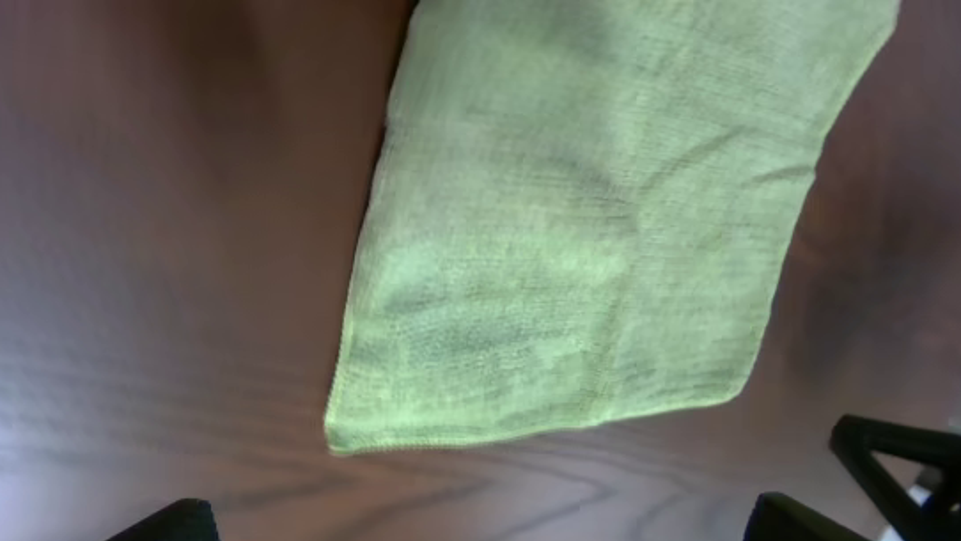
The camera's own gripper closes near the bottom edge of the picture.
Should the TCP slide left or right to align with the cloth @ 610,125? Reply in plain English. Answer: The lateral correction needed for the cloth @ 610,125 is to the right.
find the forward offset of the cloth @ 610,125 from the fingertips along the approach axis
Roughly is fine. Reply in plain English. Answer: Depth-wise, along the approach, the cloth @ 610,125 lies in front of the fingers by 20 centimeters.
